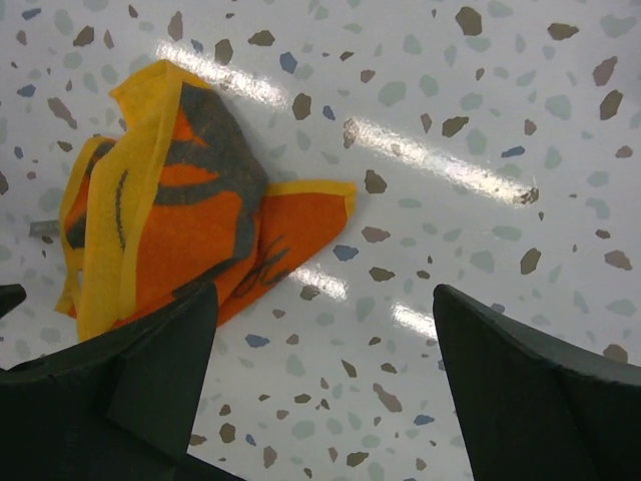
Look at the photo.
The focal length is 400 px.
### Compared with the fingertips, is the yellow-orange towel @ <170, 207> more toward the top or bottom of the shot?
top

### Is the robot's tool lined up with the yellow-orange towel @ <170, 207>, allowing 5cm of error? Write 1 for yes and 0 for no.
0

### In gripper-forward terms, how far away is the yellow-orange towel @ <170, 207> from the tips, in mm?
about 109mm

